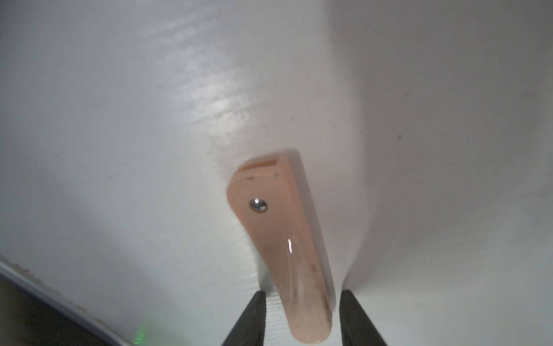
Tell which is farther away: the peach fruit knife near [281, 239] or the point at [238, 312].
the point at [238, 312]
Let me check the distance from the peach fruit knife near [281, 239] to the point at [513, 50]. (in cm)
7.7 centimeters
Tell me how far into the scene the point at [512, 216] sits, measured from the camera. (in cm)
7.2 centimeters
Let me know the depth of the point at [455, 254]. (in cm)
8.3 centimeters
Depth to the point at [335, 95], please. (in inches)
2.0 inches
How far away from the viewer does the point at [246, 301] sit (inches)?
4.0 inches
